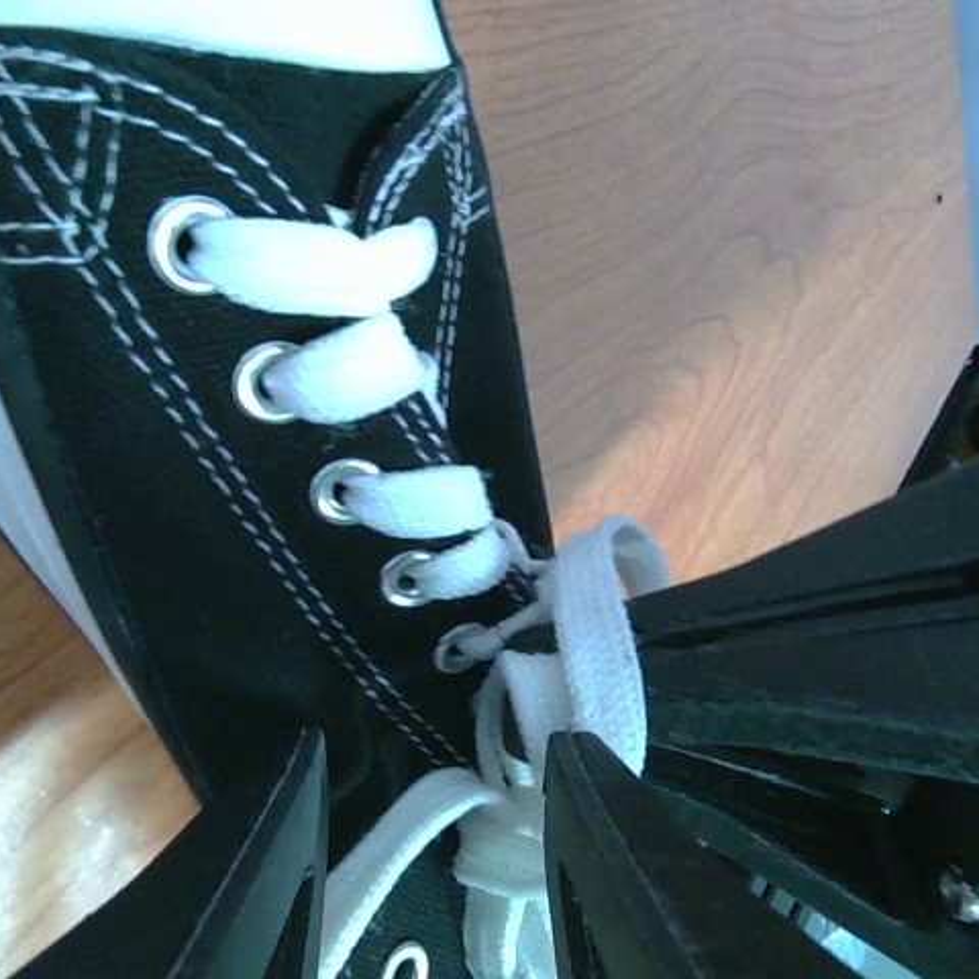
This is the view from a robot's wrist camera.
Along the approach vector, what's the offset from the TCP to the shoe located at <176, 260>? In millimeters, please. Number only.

9

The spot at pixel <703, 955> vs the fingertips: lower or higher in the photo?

lower

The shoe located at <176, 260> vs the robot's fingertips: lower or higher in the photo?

higher

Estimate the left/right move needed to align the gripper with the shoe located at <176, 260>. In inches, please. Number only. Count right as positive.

-1.0

